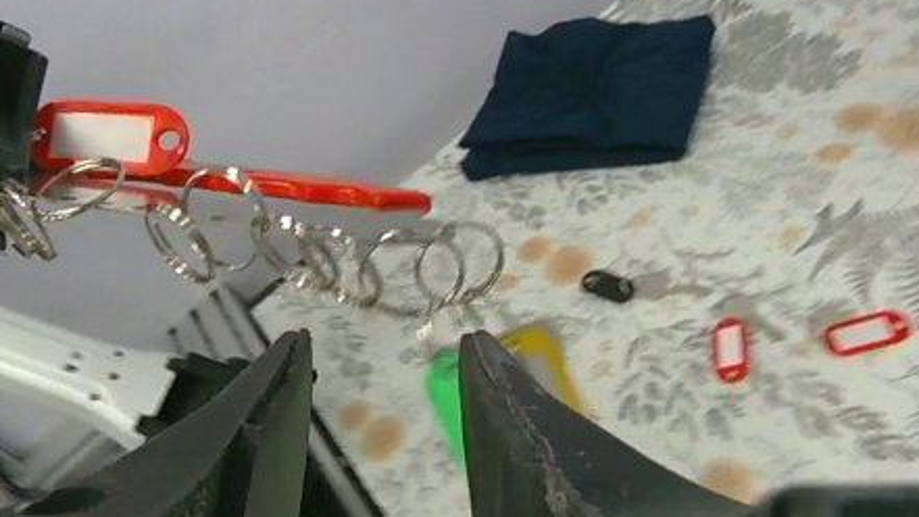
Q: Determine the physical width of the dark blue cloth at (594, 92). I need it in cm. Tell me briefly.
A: The dark blue cloth at (594, 92) measures 20.5 centimeters across.
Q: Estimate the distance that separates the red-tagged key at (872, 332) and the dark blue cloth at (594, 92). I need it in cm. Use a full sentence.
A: The distance separating the red-tagged key at (872, 332) and the dark blue cloth at (594, 92) is roughly 32.7 centimeters.
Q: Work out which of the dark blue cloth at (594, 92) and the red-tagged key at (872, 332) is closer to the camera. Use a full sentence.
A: Between the dark blue cloth at (594, 92) and the red-tagged key at (872, 332), the lens is nearest to the red-tagged key.
